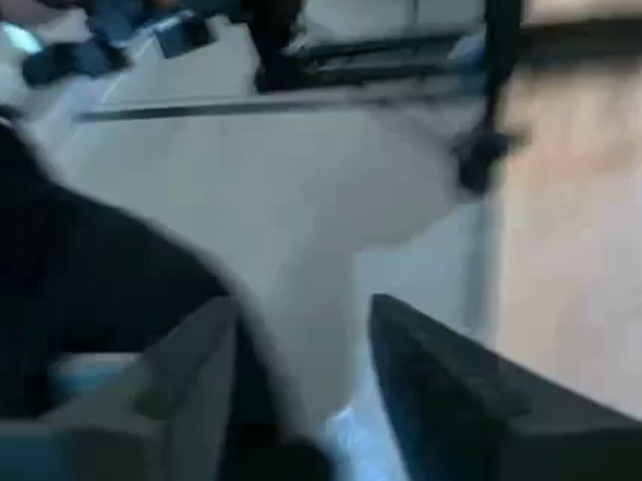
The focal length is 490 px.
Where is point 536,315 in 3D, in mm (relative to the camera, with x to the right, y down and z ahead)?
(134, 47, 325)

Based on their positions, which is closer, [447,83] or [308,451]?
[308,451]

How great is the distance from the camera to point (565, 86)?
44.6 centimetres

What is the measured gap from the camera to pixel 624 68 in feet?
1.445

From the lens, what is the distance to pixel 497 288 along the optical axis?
34.4 cm

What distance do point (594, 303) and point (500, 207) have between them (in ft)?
0.314

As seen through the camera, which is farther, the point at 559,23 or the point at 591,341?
the point at 559,23

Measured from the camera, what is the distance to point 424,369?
8.1 cm

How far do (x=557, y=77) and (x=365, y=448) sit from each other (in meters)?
0.358

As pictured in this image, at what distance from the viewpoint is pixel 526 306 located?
330mm

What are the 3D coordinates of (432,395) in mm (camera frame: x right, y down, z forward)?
(17, 24, 79)

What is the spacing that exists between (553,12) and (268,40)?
27.2 cm

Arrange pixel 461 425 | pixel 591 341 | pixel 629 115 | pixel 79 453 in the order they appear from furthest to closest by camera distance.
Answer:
pixel 629 115 → pixel 591 341 → pixel 461 425 → pixel 79 453

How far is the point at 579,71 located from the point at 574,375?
11.24 inches

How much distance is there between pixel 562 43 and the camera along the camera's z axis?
1.521 ft

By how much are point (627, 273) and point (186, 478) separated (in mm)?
339

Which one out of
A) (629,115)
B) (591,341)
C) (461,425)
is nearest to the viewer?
(461,425)

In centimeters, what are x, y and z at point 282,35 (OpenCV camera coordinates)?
(-3.9, -20.4, 48.4)

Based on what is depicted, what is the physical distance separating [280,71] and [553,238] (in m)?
0.306

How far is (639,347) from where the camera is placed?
0.299 meters

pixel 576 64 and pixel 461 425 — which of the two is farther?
pixel 576 64

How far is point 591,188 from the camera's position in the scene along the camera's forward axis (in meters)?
0.374

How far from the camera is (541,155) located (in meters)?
0.406
